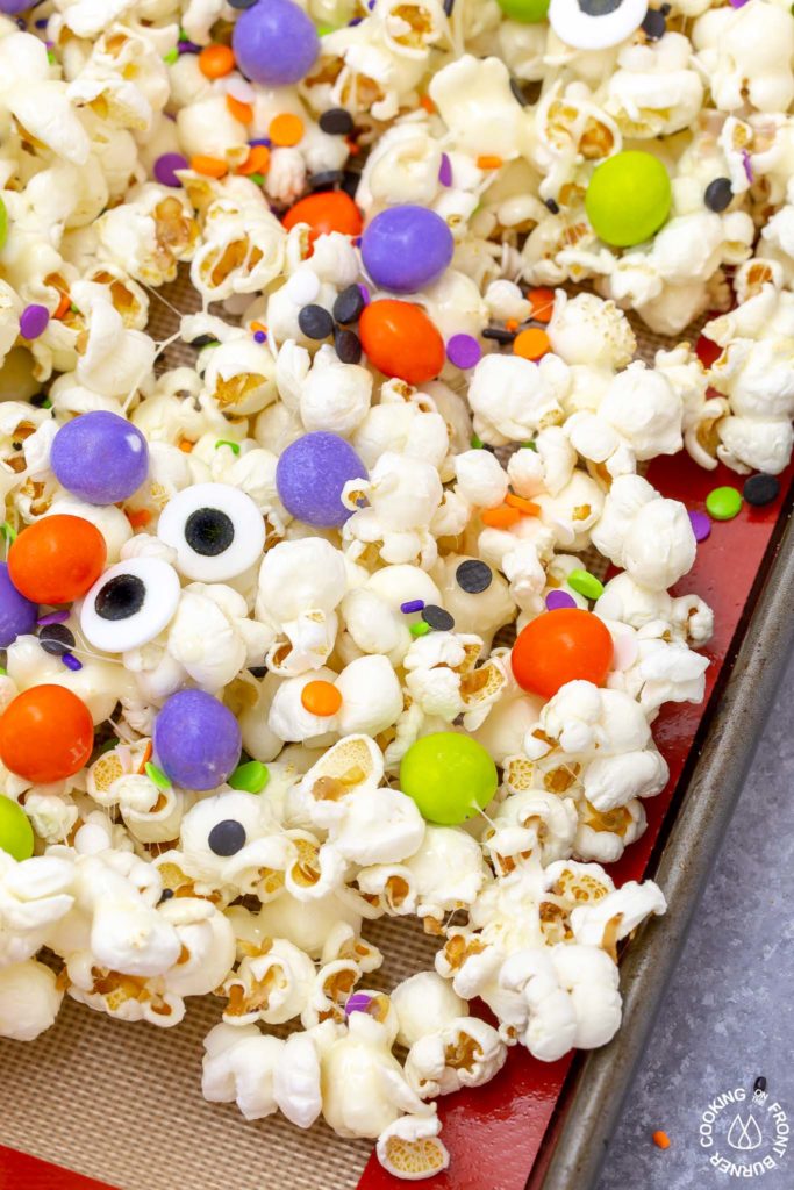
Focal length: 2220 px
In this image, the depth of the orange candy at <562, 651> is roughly 0.295 m.
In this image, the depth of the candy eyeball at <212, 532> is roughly 0.303 m.
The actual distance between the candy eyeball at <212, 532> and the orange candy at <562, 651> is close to 0.051 m.
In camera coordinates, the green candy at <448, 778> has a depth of 0.292 m.
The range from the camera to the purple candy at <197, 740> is 0.290 m.
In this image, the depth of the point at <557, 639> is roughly 0.295 m.
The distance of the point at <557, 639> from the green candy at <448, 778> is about 0.024 m.
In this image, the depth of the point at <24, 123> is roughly 0.314 m.
